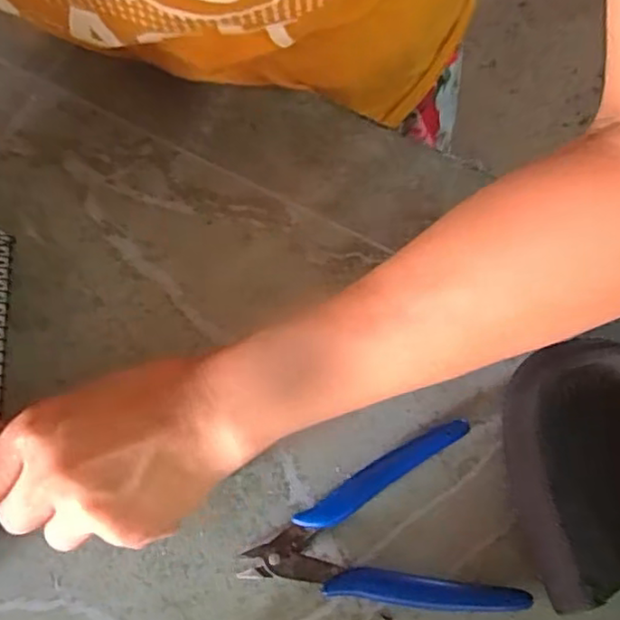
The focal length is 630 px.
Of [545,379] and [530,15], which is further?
[530,15]

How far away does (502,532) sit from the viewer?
28.7cm

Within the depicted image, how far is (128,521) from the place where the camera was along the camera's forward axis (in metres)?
0.244

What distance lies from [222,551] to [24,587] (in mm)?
94

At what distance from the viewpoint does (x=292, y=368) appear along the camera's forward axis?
24.9 cm

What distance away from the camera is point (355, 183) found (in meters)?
0.350

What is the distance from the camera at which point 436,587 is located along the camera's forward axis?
10.54 inches

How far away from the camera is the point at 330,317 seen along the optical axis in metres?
0.248

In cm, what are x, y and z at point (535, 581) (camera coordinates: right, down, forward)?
(10.4, 12.6, 27.3)

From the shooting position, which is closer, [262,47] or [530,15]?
[262,47]

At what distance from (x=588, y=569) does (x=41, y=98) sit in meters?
0.367

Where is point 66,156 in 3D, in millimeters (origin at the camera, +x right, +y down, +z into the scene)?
(-132, -80, 359)

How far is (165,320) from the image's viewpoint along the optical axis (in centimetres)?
32.6

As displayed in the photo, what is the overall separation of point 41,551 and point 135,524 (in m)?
0.074

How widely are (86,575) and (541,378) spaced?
22.8cm

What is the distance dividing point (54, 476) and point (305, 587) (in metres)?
0.122

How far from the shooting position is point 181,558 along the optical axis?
281mm

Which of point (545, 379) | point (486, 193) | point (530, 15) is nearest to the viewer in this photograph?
point (486, 193)

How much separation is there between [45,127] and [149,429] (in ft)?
0.669

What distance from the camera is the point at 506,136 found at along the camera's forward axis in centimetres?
167.1

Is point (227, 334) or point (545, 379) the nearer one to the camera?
point (545, 379)

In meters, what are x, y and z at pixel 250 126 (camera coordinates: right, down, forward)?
(-0.033, -0.098, 0.367)

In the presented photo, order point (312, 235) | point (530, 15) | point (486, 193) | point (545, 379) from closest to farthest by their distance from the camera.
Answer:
point (486, 193) → point (545, 379) → point (312, 235) → point (530, 15)
